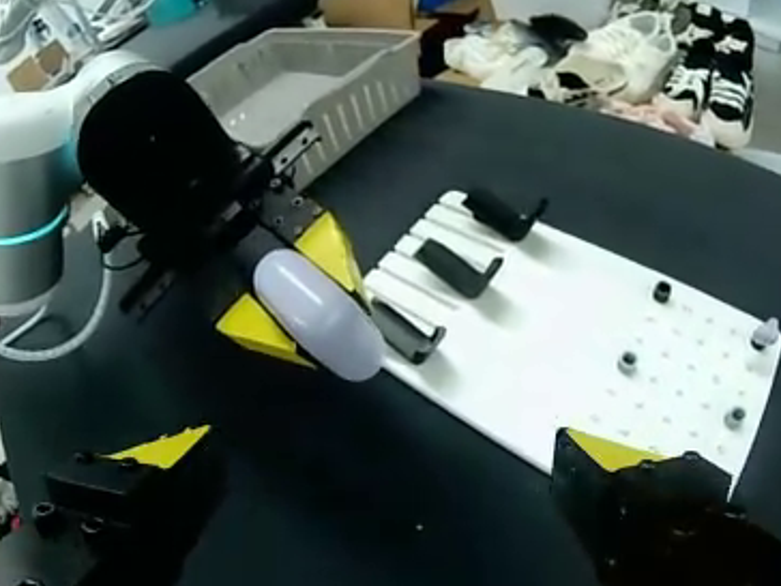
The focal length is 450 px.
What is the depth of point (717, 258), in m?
0.280
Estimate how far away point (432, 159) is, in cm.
44.1
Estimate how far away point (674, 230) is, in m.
0.307
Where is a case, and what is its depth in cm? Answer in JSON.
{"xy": [314, 316], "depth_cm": 14.3}
